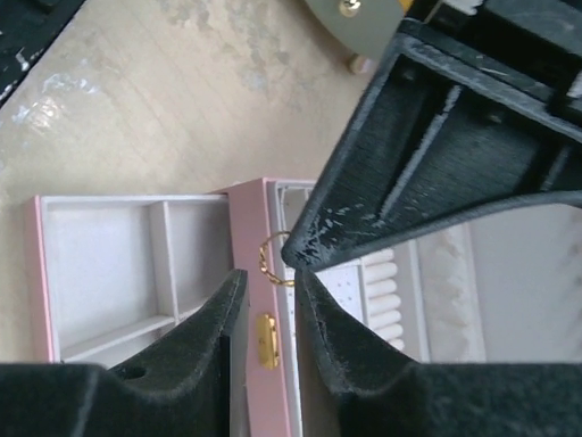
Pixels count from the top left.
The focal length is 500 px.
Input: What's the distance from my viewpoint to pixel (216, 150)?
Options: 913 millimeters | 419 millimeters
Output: 419 millimeters
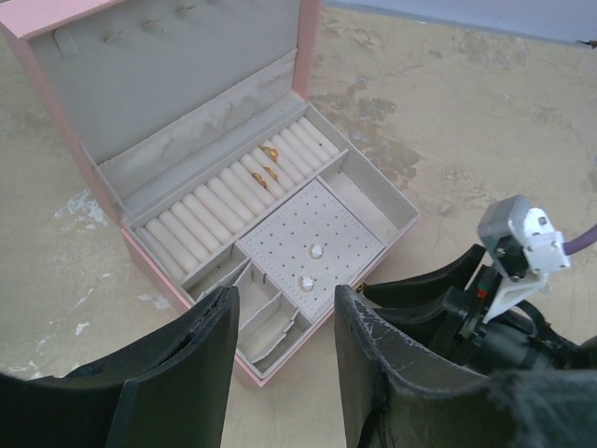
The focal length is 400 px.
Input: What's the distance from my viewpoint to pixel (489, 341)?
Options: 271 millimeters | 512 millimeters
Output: 271 millimeters
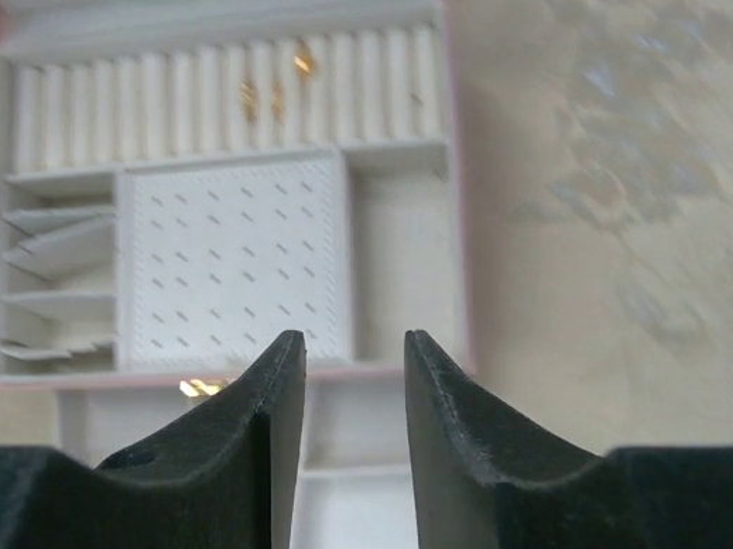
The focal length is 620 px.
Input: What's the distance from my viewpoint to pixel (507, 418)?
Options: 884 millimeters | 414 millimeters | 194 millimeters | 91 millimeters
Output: 91 millimeters
